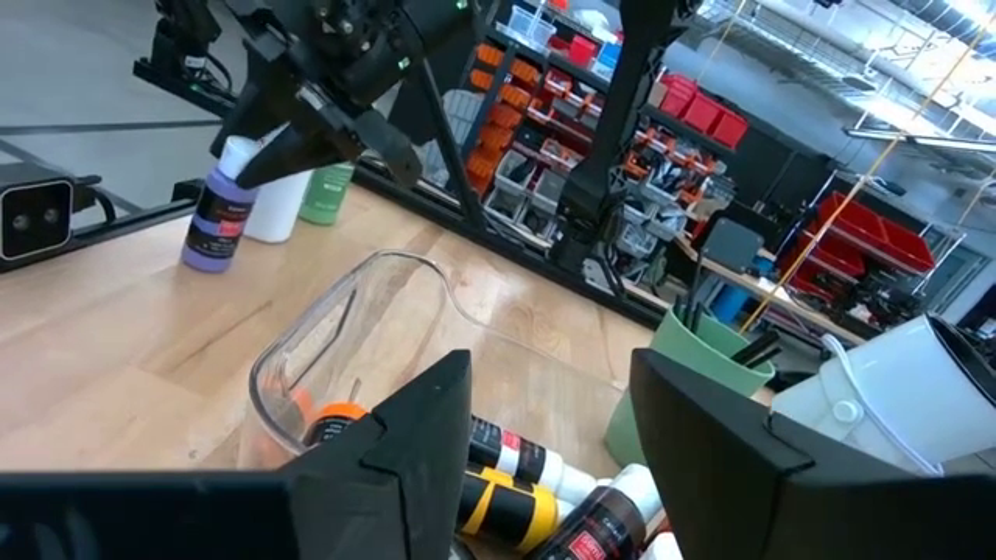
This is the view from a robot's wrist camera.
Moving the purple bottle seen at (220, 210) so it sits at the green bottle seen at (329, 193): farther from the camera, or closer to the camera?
farther
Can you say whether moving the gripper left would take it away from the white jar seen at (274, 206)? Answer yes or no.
no
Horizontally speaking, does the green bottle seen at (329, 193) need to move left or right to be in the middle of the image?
right
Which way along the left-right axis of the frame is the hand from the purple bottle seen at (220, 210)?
right
